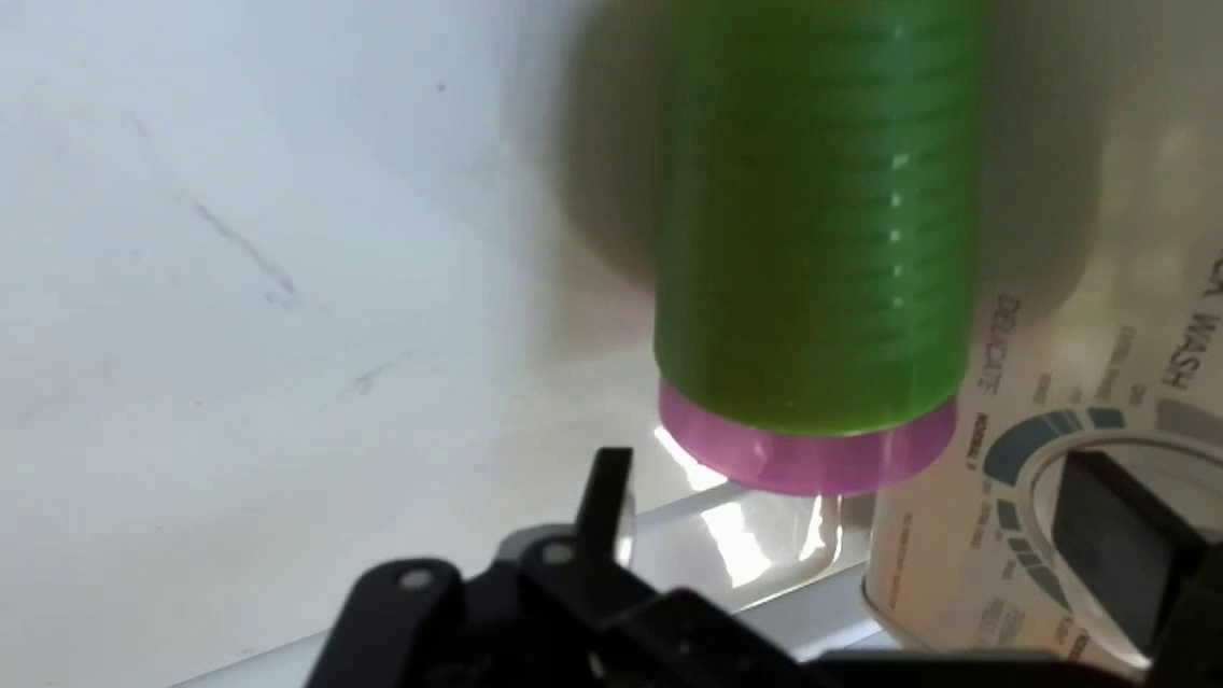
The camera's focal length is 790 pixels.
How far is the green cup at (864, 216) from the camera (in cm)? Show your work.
Real size ≈ 6.4 cm
Edges: (665, 208), (975, 221)
Size in pixels = √((975 - 665)² + (221 - 208)²) = 310 px
Depth = focal length · real size / size in pixels = 790 · 6.4 / 310 = 16.3 cm
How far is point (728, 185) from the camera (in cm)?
15.1
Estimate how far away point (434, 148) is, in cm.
17.0
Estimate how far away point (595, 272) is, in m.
0.21
